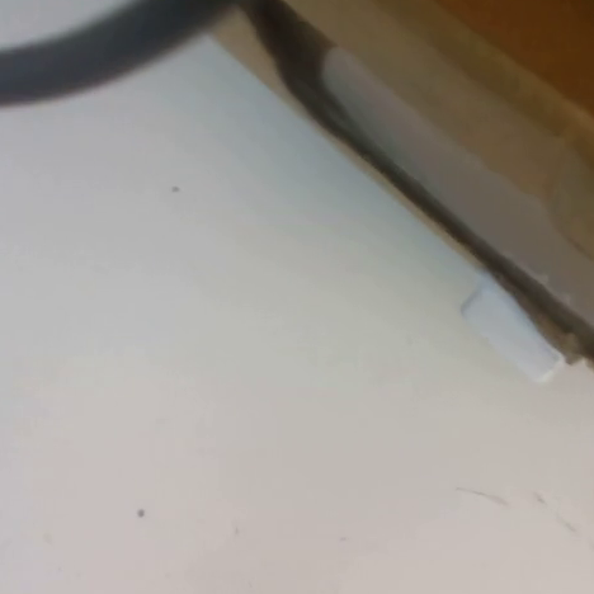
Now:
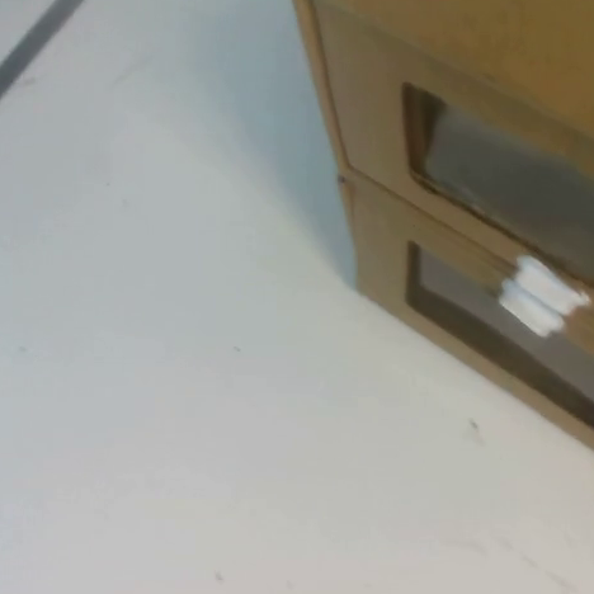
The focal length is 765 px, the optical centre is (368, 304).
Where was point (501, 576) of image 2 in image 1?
[529, 525]
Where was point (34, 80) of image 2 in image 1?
out of view
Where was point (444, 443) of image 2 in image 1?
[465, 340]
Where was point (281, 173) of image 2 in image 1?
out of view
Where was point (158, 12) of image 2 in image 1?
out of view
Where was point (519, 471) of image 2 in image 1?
[565, 386]
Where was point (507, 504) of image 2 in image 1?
[544, 430]
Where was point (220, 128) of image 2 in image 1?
out of view
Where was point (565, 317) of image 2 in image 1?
moved
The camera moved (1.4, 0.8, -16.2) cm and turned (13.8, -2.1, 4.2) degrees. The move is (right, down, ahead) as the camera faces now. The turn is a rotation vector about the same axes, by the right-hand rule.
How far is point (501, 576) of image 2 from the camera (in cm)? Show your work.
In image 1: (529, 525)
Lens distortion: small
Without the rotation = (529, 525) rotated by (-13.8, 2.1, -4.2) degrees = (602, 732)
Disparity in y = 732 - 576 = 156 px
Pixels from centre = 732 - 304 = 428 px
Depth = (focal length × move down - pixels from centre × move ahead) / disparity = (765 × 0.8 - 428 × (-16.2)) / 156 = (612 - (-6933.6)) / 156 = 7545.6 / 156 = 48.4 cm
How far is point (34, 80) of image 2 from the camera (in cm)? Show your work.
In image 1: out of view, so can't triangulate
Depth by eye ≈ 73.2 cm
